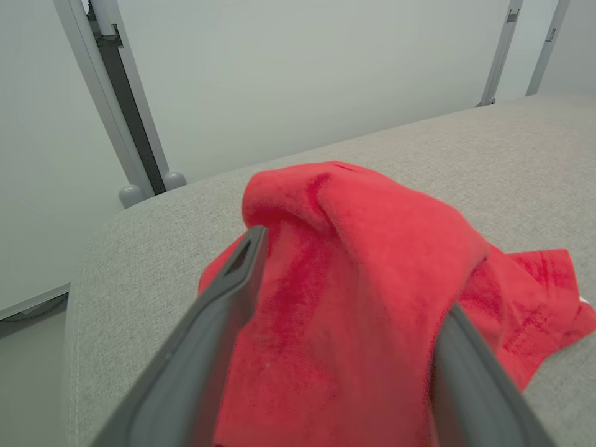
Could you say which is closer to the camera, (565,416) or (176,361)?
(176,361)

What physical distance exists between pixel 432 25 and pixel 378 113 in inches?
9.85

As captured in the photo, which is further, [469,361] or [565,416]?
[565,416]

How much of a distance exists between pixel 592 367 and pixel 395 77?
0.769 metres

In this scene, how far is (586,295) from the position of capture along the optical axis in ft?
0.630

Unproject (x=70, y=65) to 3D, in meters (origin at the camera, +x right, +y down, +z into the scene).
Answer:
(-0.335, -0.233, 0.463)

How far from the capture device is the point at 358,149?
408 millimetres

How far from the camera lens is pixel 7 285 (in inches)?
22.64

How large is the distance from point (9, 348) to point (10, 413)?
14.5 centimetres

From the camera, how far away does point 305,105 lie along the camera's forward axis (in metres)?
0.687

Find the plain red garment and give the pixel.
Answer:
(356, 348)

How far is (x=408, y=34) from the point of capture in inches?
27.73

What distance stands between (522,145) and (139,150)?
24.73 inches

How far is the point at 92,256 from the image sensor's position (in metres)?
0.307

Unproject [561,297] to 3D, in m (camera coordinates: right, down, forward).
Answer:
(0.162, 0.046, 0.168)

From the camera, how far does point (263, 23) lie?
55.2 cm

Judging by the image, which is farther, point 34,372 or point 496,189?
point 34,372

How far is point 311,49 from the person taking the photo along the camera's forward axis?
0.620 metres
